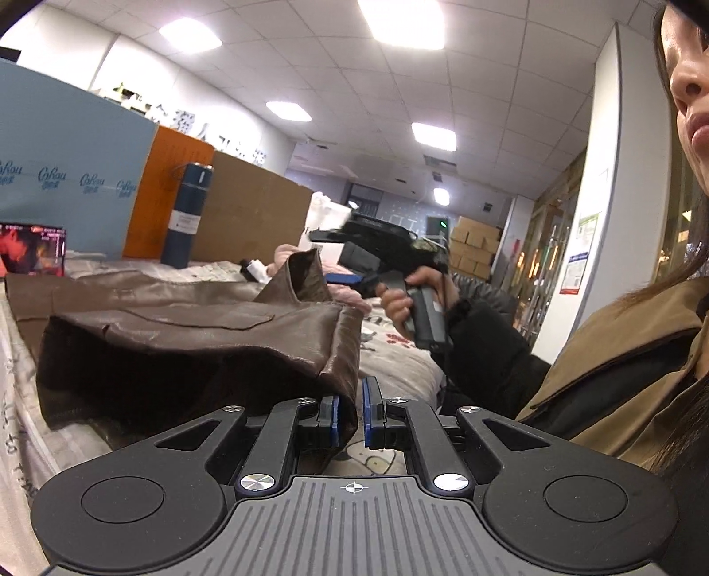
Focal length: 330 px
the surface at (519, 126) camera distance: 2.71 metres
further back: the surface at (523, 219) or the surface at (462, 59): the surface at (523, 219)
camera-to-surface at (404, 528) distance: 0.05 metres
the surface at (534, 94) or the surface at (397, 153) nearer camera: the surface at (534, 94)
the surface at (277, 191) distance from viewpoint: 0.89 metres
